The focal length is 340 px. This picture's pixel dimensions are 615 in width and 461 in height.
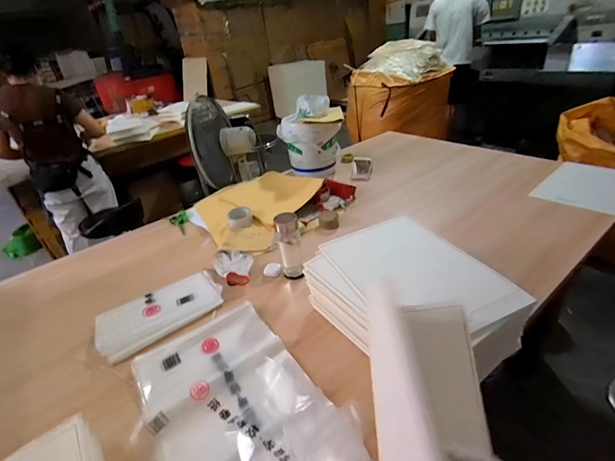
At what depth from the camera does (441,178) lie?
1682mm

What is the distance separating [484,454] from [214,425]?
456 millimetres

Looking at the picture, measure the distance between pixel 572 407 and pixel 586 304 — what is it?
1.536 feet

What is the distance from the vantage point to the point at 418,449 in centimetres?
37.7

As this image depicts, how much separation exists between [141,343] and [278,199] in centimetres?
67.0

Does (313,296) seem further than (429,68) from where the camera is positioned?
No

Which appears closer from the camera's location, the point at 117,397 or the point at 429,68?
the point at 117,397

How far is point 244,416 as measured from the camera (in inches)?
25.13

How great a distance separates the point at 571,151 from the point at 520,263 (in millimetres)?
894

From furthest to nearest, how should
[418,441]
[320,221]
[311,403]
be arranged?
[320,221]
[311,403]
[418,441]

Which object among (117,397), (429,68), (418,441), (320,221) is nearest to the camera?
(418,441)

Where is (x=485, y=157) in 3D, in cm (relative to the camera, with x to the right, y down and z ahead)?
(78.4, -32.3, 149.5)

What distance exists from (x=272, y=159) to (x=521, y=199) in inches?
78.35

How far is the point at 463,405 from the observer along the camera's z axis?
1.465 ft

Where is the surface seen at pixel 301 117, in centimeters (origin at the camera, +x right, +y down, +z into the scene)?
(-2.6, -48.3, 145.5)

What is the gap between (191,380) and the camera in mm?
723

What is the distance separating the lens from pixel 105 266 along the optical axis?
111.1 centimetres

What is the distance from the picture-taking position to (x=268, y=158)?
285.4 centimetres

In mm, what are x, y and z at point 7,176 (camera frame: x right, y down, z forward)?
(-1890, -338, 2135)

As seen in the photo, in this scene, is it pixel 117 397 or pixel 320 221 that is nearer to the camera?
pixel 117 397

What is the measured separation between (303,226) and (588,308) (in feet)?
4.48

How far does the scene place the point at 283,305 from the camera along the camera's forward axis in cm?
89.2

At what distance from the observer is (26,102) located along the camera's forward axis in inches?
68.43
